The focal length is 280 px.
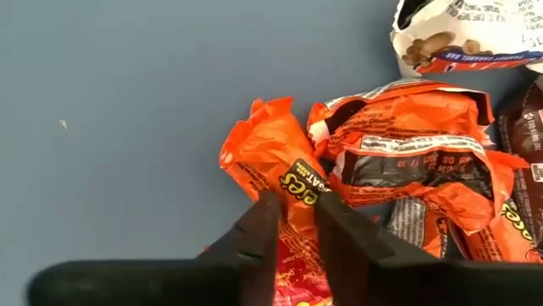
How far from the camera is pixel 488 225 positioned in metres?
0.10

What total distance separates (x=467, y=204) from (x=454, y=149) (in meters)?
0.02

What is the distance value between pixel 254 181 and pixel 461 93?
8.3cm

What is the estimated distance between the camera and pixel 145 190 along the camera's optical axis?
10.7cm

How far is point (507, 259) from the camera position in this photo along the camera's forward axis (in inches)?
4.42

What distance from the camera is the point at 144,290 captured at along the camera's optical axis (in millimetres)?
35

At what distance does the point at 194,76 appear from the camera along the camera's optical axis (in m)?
0.10

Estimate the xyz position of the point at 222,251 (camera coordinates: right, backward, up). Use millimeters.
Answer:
(-11, -61, -22)

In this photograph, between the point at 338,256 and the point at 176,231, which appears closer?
the point at 338,256

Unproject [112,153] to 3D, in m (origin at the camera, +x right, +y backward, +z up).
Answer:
(-0.059, -0.102, 0.000)

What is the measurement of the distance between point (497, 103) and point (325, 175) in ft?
0.32

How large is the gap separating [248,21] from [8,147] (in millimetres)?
96

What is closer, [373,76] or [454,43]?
[454,43]

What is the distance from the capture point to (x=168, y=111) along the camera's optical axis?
0.10 meters

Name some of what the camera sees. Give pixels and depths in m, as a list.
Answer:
- crinkled orange wrapper [284,171]: 0.095 m

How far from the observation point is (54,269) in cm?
3.4

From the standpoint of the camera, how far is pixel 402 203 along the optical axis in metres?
0.11
